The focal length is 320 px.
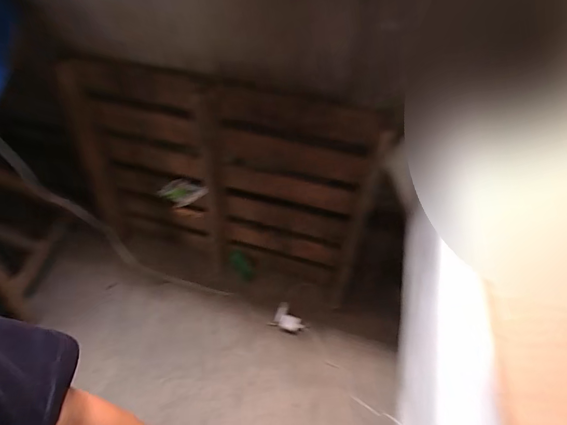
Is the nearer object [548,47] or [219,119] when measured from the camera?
[548,47]

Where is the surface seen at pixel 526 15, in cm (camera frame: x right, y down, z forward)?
(51.6, -41.8, 68.2)

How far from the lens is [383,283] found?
1.117m

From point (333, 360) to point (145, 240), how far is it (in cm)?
88.9

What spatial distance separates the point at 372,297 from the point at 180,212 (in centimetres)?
78.0

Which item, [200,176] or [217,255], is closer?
[200,176]

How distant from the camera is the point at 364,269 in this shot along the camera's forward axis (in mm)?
1120

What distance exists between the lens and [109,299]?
124.1 centimetres

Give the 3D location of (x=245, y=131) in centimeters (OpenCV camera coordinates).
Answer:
(-11.5, -24.3, 96.4)

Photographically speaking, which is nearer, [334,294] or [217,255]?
[334,294]

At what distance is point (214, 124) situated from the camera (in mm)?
967

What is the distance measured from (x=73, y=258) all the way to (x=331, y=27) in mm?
1167

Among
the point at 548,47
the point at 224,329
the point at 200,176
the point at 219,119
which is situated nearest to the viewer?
the point at 548,47

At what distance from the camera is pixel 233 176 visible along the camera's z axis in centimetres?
107.0

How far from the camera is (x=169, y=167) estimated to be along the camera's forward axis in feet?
3.635

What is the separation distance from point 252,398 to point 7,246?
983 millimetres

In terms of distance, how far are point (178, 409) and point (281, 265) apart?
0.583m

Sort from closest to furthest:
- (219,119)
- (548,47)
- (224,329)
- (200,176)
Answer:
(548,47) → (219,119) → (200,176) → (224,329)

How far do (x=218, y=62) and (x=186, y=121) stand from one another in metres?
0.221

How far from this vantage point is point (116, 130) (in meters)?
1.060

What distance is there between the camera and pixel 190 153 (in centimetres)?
106.3

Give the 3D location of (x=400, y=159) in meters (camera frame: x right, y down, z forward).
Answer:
(0.287, -0.129, 0.787)

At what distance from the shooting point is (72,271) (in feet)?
3.947
